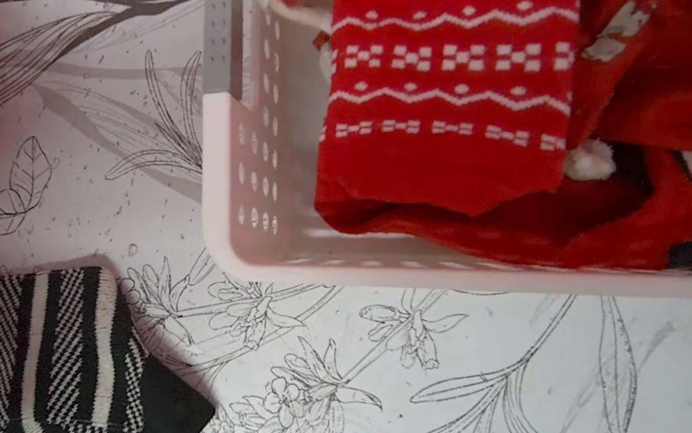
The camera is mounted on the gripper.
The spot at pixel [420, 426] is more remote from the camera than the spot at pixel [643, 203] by 4.2 cm.
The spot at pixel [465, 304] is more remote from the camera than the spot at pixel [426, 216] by 4.4 cm.
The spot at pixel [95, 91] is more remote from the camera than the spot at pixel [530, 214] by 7.4 cm.
